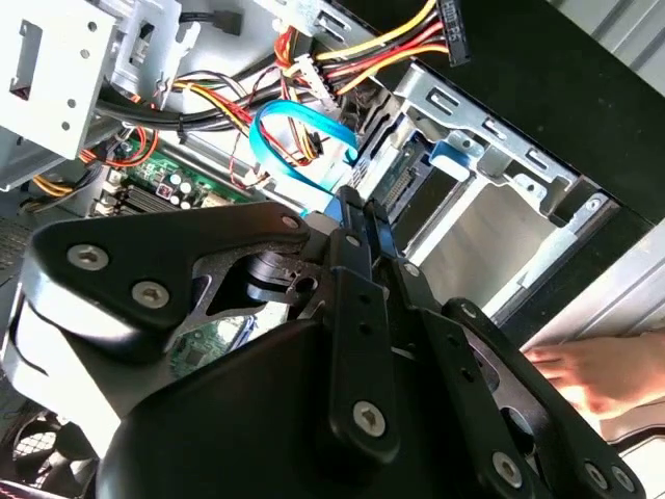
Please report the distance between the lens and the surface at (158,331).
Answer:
6.7 centimeters.
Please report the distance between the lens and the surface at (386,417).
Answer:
6.6 centimeters.
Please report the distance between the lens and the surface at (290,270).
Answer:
11.4 centimeters.
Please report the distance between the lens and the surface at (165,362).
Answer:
7.3 centimeters.
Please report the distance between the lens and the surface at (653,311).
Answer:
40.2 centimeters.
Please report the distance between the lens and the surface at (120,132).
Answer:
29.0 centimeters.
